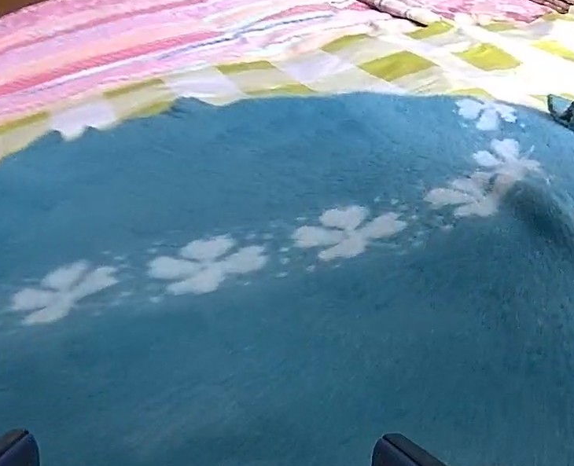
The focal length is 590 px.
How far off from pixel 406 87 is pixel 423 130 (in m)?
0.108

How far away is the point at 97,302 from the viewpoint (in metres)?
0.259

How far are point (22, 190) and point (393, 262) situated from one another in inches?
9.13

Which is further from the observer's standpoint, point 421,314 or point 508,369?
point 421,314

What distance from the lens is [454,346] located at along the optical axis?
227 mm

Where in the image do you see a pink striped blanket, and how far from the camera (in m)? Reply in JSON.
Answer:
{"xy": [74, 49], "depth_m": 0.693}

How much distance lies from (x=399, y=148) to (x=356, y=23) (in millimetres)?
356

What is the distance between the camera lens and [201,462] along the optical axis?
18.7cm

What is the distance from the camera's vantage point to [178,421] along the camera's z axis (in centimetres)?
20.2

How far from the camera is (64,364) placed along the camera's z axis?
0.227 metres

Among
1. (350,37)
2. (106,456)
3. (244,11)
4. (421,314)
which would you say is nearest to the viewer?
(106,456)

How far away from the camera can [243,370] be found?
0.728ft

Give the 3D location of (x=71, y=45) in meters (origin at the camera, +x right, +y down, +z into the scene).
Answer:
(-0.274, -0.254, 0.710)

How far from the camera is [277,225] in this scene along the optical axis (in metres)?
0.301

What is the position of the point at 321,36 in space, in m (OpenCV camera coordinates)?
(0.041, -0.214, 0.616)

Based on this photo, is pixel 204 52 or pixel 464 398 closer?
pixel 464 398

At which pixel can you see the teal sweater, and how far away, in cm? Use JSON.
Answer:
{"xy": [200, 387], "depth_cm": 21.5}

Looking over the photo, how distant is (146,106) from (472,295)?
0.328m

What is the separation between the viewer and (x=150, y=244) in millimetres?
294
